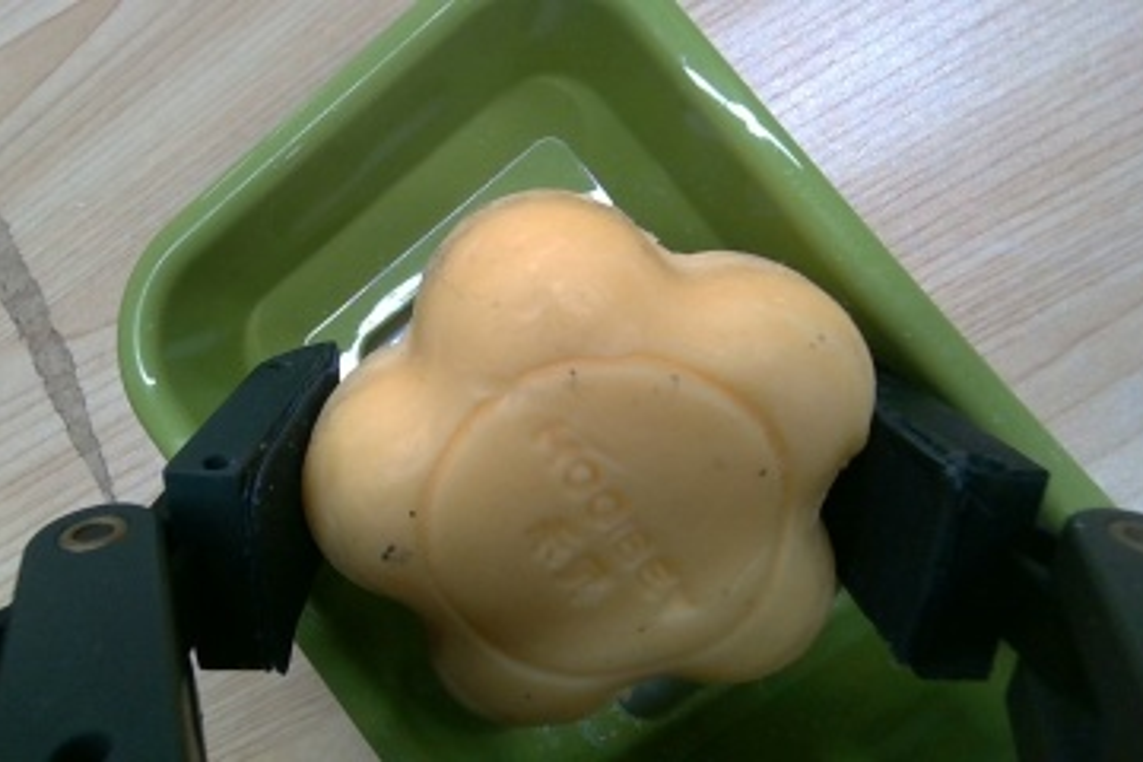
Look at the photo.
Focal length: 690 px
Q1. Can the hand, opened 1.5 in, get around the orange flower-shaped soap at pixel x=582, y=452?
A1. no

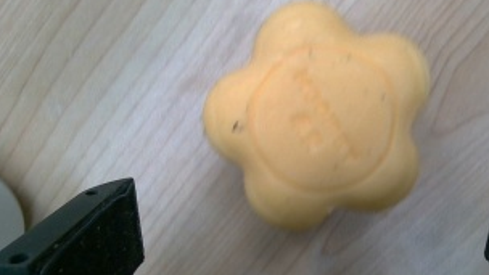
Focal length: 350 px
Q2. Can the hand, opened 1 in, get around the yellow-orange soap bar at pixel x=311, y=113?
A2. no

